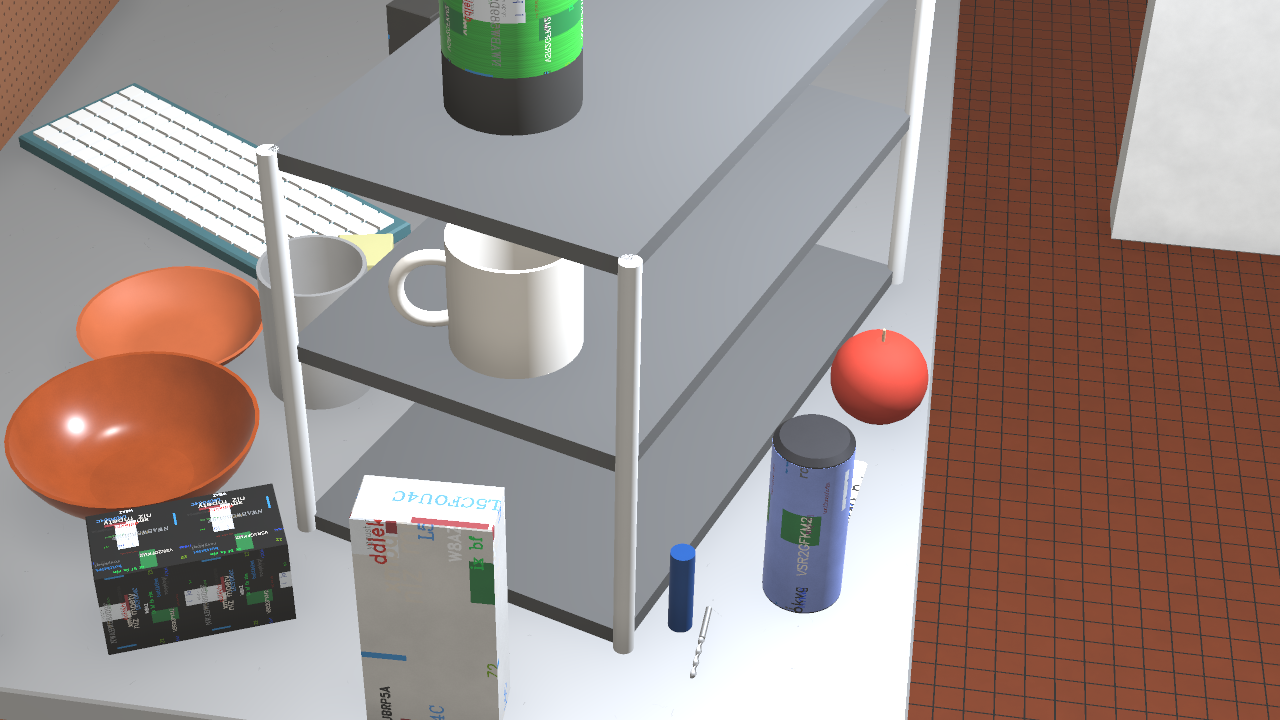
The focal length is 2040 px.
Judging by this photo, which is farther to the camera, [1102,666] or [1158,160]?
[1158,160]

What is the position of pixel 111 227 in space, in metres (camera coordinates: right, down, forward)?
(-0.444, -0.111, 1.715)

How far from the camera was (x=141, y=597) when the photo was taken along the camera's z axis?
1.296 m

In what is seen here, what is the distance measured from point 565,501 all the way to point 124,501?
0.309 m

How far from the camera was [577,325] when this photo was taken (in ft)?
4.284

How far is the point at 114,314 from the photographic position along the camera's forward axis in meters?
1.593

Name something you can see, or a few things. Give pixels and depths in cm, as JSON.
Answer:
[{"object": "can", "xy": [808, 512], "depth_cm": 130.0}]

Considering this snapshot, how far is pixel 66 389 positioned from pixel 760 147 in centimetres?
53.8

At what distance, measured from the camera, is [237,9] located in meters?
2.031

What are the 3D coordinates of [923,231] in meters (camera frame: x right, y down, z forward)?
(0.240, -0.109, 1.731)

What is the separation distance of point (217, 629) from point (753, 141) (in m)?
0.470

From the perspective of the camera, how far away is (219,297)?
1614mm

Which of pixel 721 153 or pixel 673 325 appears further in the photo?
pixel 673 325

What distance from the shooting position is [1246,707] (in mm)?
2296

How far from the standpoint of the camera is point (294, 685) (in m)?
1.299

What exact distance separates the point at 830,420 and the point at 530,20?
32.0 centimetres

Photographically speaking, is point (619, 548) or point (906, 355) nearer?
point (619, 548)

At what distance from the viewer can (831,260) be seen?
167.2 cm
